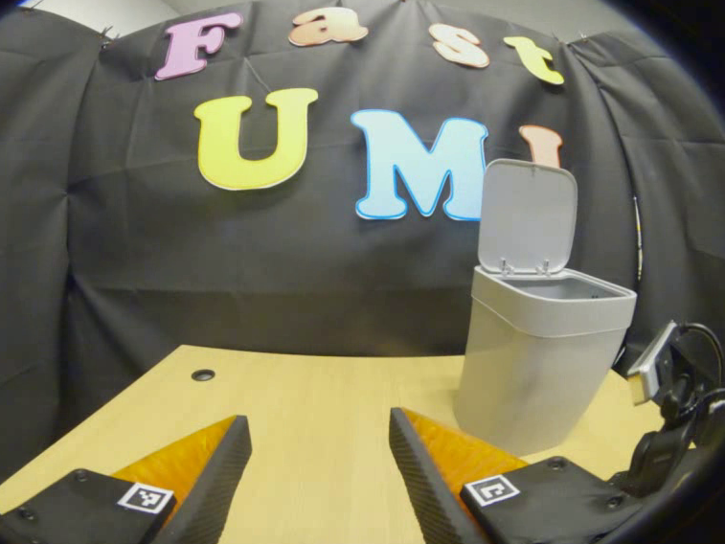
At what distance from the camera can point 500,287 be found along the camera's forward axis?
15.04 inches

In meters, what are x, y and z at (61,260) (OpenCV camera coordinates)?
(-0.967, -0.063, 0.637)

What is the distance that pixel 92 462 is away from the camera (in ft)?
0.825

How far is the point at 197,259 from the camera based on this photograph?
717 mm

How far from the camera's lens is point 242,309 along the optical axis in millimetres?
746

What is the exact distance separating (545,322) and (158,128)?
1.002 meters

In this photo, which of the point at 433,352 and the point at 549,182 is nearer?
the point at 549,182

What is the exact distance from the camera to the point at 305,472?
1.181 ft

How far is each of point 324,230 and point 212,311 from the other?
392mm

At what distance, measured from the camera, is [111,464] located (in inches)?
10.56

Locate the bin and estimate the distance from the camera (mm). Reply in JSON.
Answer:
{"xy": [543, 361], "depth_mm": 321}

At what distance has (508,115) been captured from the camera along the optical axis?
0.664 meters

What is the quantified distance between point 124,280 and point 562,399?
1096 millimetres

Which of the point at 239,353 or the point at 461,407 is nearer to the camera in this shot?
the point at 461,407

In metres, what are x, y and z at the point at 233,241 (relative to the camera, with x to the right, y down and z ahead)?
(-0.319, -0.089, 0.711)

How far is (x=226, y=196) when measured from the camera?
2.259ft

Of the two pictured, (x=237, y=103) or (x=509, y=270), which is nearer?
(x=509, y=270)

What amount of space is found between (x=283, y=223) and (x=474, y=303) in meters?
0.475
